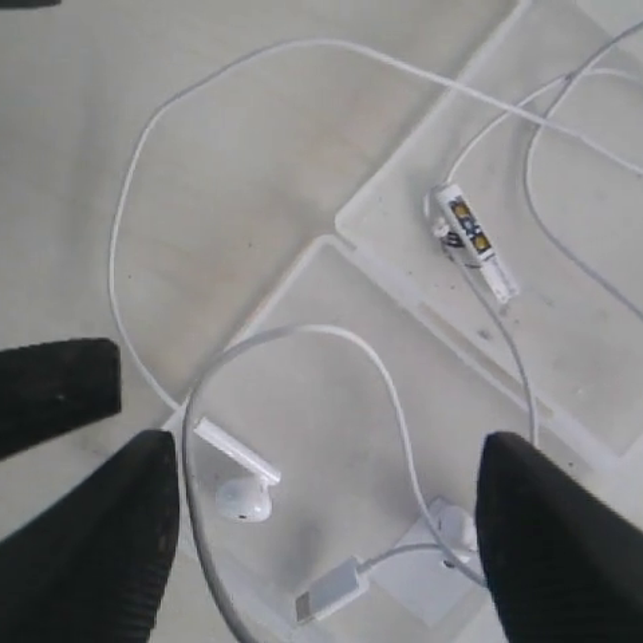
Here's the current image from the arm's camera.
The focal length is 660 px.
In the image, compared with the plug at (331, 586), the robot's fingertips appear higher.
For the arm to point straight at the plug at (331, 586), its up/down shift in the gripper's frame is 6.6 centimeters down.
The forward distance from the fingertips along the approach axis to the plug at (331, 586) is 4.3 centimeters.
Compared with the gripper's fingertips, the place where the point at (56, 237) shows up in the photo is higher.
